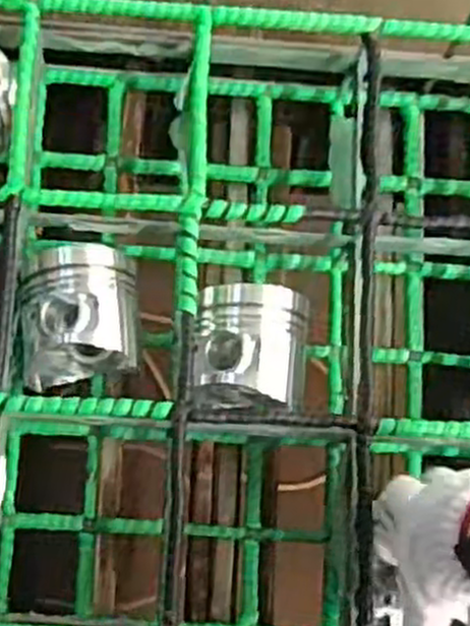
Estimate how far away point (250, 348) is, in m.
0.57
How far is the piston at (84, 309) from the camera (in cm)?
60.8
